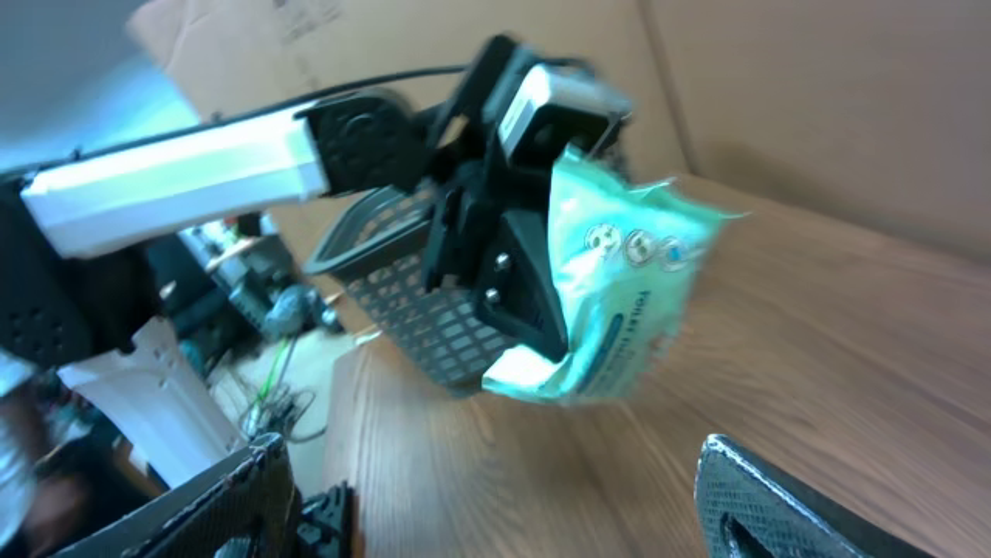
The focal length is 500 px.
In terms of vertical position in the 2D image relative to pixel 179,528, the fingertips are further up.
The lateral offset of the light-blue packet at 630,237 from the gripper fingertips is 4.9cm right.
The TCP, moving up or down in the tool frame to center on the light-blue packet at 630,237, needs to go 1.0cm up.
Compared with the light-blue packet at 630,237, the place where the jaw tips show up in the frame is lower.
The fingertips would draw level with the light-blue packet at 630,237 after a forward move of 9.6cm.
